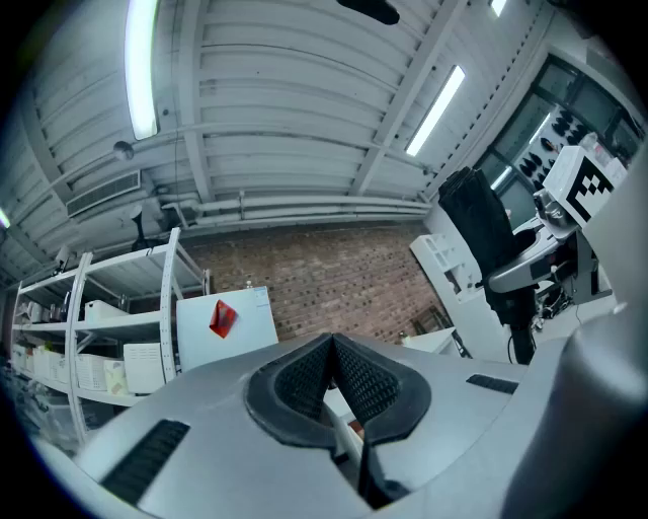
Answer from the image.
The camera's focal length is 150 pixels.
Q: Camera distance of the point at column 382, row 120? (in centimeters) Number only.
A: 134.0
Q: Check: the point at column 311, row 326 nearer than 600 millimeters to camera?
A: nope
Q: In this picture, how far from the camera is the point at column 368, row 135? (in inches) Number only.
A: 58.3
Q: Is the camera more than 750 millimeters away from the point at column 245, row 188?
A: yep
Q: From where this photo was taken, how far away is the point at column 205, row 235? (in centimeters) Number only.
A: 145.7
